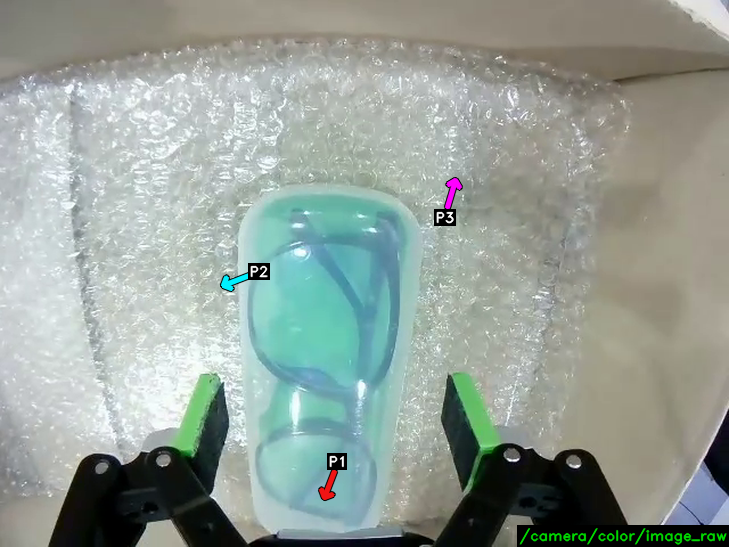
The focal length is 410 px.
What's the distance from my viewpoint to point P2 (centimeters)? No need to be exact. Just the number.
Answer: 15
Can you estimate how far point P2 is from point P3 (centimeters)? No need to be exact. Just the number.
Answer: 10
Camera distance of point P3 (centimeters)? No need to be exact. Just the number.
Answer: 15
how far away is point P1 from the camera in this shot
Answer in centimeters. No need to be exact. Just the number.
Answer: 16
